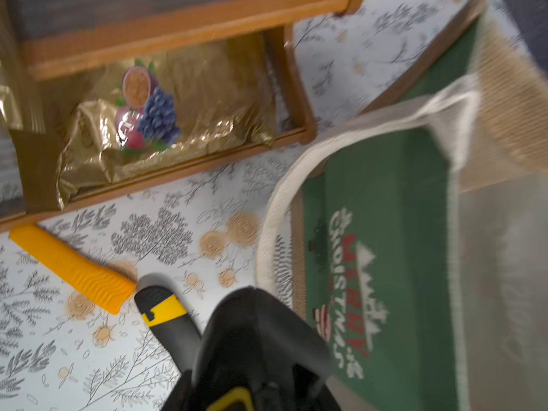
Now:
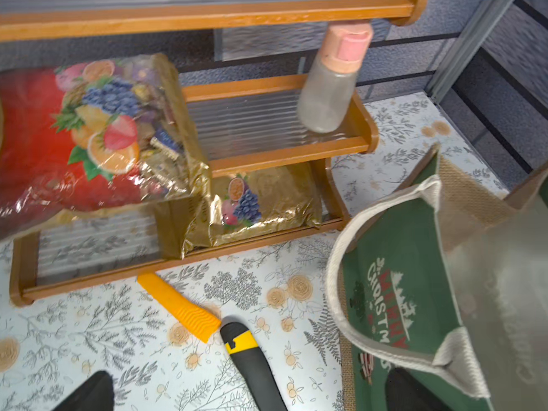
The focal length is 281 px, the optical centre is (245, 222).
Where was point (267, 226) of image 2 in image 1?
[190, 148]
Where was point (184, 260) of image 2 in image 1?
[70, 206]
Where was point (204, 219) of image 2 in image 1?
[88, 143]
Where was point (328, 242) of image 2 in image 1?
[286, 162]
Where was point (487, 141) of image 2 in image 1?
out of view
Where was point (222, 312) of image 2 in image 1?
[139, 271]
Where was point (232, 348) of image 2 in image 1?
[150, 320]
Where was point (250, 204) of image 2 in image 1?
[162, 113]
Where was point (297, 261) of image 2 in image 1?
[243, 191]
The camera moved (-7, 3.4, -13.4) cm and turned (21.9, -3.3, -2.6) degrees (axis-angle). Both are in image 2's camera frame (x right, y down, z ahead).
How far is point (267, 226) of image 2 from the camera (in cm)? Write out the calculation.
Same point in image 1: (190, 148)
Lens distortion: small
Corrected for the turn = (190, 148) rotated by (-21.9, 3.3, 2.6) degrees = (209, 255)
Shift in x = 209 - 267 = -58 px
Pixels from centre = 209 - 245 = -36 px
Depth = (focal length · move right - pixels from centre · move ahead) / shift = (281 · (-7) - (-36) · (-13.4)) / (-58) = (-1967 - 482.4) / (-58) = -2449.4 / (-58) = 42.2 cm
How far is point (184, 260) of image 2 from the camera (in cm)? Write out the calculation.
Same point in image 1: (70, 206)
Lens distortion: small
Corrected for the turn = (70, 206) rotated by (-21.9, 3.3, 2.6) degrees = (83, 307)
Shift in x = 83 - 184 = -101 px
Pixels from centre = 83 - 245 = -162 px
Depth = (focal length · move right - pixels from centre · move ahead) / shift = (281 · (-7) - (-162) · (-13.4)) / (-101) = (-1967 - 2170.8) / (-101) = -4137.8 / (-101) = 41.0 cm
